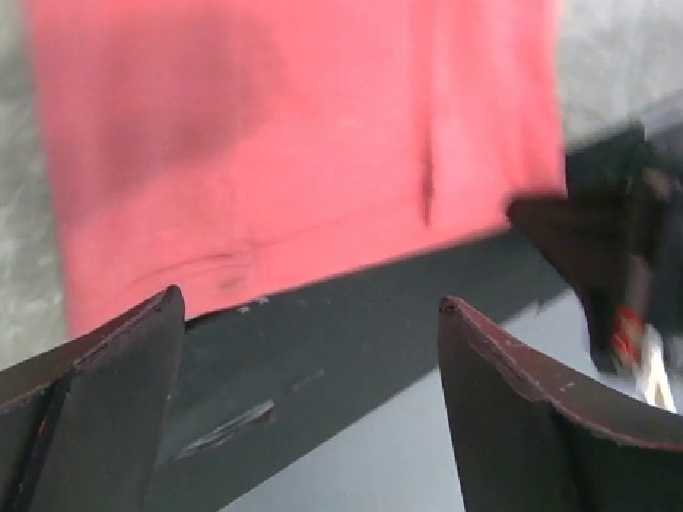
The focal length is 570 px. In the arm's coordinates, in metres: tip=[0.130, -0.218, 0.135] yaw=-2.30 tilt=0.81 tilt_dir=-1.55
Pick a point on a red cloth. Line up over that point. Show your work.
Red cloth: at (296, 78)
Going straight down, the gripper lands at: (140, 195)
Error right in the picture ~ 0.078 m
Error up in the picture ~ 0.044 m
Picture right, in the arm's axes = (cos(yaw), sin(yaw)) = (cos(-2.30), sin(-2.30)) = (-0.666, -0.746)
Picture up, in the arm's axes = (-sin(yaw), cos(yaw)) = (0.746, -0.666)
Move = error right * picture right + error up * picture up = 0.078 * (-0.666, -0.746) + 0.044 * (0.746, -0.666) = (-0.019, -0.087) m
Goal = tip + move = (0.130, -0.218) + (-0.019, -0.087) = (0.111, -0.305) m
Distance to move = sqrt((-0.019)**2 + (-0.087)**2) = 0.089 m
Lined up already (within 0.02 m)? 0.089 >= 0.02, so no
